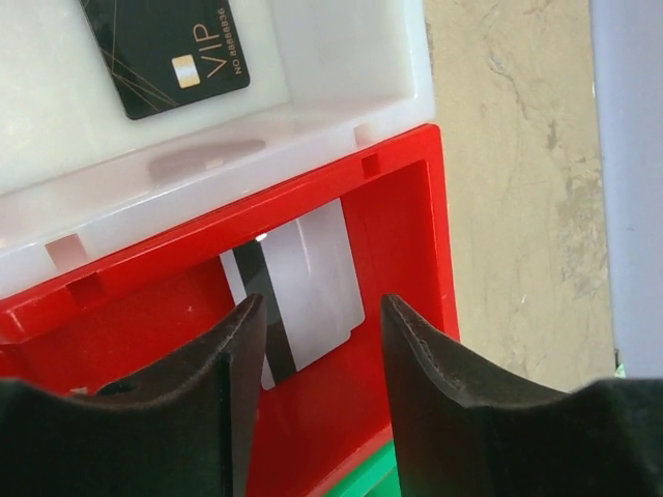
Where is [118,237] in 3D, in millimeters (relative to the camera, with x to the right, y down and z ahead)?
(-50, -3, 104)

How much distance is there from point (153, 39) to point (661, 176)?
17.65 inches

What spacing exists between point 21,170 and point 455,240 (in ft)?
0.82

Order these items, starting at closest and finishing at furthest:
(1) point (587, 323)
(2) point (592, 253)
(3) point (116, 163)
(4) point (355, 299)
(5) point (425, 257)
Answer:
(3) point (116, 163)
(5) point (425, 257)
(4) point (355, 299)
(2) point (592, 253)
(1) point (587, 323)

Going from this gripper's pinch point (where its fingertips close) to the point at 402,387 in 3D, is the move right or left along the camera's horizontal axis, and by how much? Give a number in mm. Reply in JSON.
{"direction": "right", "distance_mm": 21}

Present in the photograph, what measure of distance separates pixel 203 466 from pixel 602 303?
0.52 m

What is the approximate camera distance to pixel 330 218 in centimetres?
20.9

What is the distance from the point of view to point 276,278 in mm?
198

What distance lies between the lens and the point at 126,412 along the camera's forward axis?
0.05 m

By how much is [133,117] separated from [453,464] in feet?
0.52

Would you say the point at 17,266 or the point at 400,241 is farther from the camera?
the point at 400,241

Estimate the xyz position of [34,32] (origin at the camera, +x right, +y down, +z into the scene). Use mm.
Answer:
(-97, -71, 146)

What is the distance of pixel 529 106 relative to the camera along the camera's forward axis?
32.8cm

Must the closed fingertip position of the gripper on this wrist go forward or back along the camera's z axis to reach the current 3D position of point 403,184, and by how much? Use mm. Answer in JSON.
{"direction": "forward", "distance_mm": 24}

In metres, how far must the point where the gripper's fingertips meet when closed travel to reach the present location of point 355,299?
0.08

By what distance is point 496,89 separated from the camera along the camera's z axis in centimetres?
30.0

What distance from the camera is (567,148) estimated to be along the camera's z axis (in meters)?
0.37

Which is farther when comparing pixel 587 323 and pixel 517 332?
pixel 587 323

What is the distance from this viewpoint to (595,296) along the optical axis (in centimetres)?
47.5

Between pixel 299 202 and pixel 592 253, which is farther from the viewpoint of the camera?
pixel 592 253

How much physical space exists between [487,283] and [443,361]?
27.6 centimetres

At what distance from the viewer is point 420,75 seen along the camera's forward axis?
150 millimetres

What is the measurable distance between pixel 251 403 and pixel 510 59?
0.28m

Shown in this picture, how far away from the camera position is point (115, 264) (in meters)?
0.10

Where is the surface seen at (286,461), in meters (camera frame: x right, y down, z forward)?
(-0.018, 0.084, 0.176)

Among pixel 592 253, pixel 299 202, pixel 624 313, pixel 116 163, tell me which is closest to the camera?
pixel 299 202

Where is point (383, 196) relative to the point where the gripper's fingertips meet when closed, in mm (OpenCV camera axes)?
(24, -39, 36)
